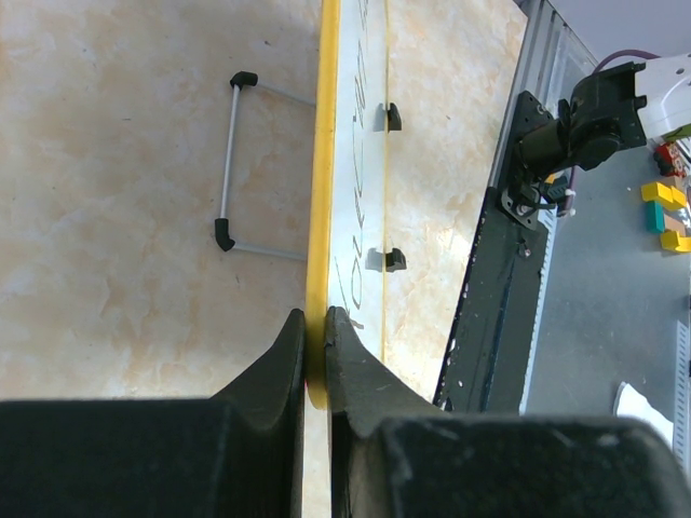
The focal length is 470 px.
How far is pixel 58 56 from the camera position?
31.4 centimetres

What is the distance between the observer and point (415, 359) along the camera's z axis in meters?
0.456

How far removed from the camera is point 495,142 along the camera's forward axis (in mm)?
603

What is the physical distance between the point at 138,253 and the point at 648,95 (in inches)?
19.60

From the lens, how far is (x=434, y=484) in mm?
30

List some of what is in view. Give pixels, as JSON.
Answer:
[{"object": "thin metal wire bracket", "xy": [227, 174]}]

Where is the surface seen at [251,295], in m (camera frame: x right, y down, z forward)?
(-0.075, 0.029, 0.366)

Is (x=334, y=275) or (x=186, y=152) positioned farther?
(x=186, y=152)

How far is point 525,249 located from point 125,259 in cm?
46.2

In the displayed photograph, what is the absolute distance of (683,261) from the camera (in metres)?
0.860

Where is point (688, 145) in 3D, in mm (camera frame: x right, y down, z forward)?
(697, -232, 982)

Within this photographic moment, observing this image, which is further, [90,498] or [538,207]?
[538,207]

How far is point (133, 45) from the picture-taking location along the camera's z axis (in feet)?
1.139

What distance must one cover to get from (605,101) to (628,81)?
0.029m

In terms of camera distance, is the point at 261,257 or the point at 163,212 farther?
the point at 261,257

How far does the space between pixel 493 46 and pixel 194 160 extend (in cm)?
48.0

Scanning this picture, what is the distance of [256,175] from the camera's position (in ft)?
1.273

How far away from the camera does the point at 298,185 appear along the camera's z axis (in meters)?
0.412
